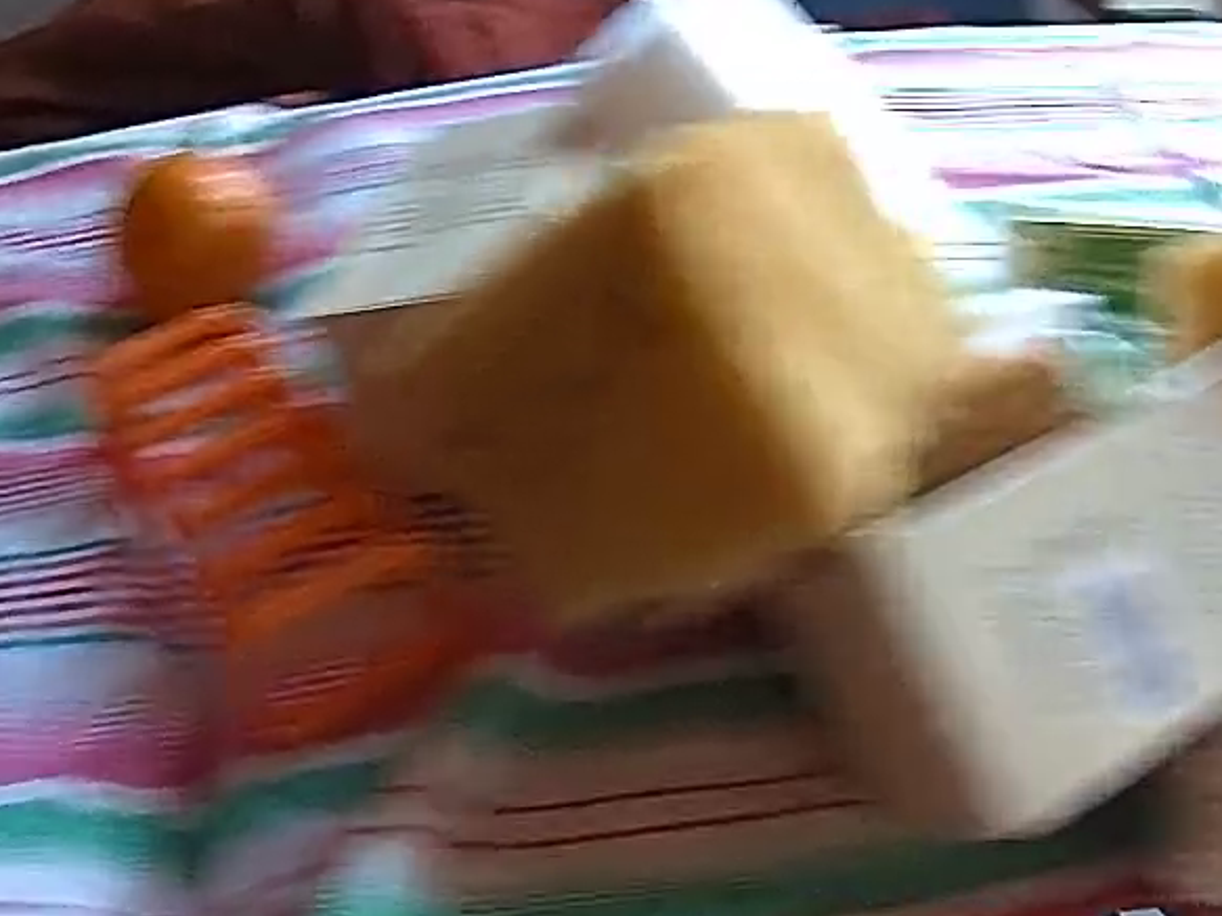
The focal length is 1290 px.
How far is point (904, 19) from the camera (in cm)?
94.2
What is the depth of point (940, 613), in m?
0.176
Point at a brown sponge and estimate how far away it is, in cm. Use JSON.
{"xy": [709, 374], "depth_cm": 17.5}
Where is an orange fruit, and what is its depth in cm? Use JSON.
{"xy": [195, 221], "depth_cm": 33.9}
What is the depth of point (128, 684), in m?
0.260
